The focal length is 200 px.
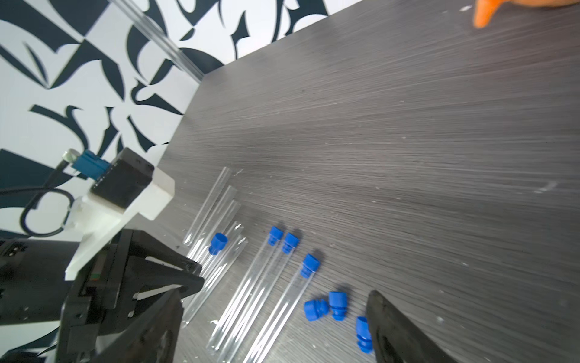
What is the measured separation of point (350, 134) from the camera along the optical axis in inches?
10.26

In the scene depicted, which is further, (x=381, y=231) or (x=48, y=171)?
(x=48, y=171)

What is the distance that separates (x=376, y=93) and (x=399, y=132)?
0.229 feet

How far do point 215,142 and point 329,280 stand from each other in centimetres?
39.5

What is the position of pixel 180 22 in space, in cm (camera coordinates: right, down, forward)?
(-30.1, -45.3, 61.2)

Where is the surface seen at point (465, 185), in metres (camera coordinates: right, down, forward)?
(0.155, 0.002, 0.169)

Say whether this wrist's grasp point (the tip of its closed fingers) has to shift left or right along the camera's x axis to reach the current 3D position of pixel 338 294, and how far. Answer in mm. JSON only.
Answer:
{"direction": "right", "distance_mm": 52}

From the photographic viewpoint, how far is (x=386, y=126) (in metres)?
0.23

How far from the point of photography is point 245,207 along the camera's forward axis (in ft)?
1.07

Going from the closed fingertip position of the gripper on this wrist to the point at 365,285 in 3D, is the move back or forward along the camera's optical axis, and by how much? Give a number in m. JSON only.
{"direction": "forward", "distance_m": 0.088}

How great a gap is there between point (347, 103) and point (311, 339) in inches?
10.57

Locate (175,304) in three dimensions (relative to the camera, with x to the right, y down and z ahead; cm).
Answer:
(-4.1, 4.4, 7.9)

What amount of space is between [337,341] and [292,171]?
0.19 metres

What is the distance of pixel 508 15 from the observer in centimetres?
20.4

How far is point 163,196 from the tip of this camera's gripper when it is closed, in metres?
0.12

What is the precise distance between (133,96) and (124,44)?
141mm

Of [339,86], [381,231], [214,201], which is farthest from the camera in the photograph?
[214,201]

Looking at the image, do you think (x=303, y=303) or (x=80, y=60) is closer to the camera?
(x=303, y=303)

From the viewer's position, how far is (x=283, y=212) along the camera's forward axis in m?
0.28

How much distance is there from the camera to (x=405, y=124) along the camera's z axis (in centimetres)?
22.2

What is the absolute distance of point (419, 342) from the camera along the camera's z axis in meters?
0.06

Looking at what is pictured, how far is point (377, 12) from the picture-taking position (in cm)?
33.1

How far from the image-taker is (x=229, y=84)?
23.46 inches

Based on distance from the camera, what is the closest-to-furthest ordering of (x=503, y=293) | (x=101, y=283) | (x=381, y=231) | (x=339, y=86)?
(x=503, y=293), (x=101, y=283), (x=381, y=231), (x=339, y=86)

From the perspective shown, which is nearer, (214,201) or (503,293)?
(503,293)

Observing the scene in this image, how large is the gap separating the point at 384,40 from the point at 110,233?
15.22 inches

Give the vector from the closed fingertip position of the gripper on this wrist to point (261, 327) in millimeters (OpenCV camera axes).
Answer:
(-22, 100, 132)
